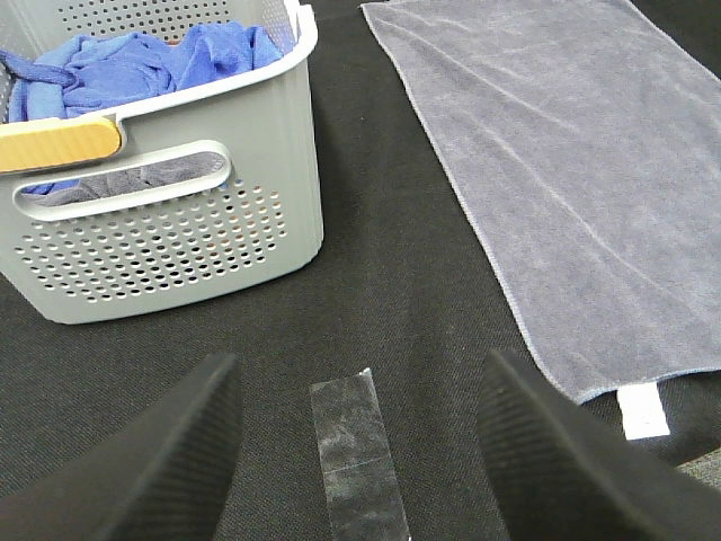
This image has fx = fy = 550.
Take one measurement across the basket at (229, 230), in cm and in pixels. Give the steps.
Real span ≈ 17.2 cm
Edges: (26, 161), (316, 161)
Span in pixels = 316 - 26 = 290 px
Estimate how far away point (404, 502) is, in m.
0.339
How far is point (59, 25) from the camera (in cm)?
58.2
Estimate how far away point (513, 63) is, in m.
0.635
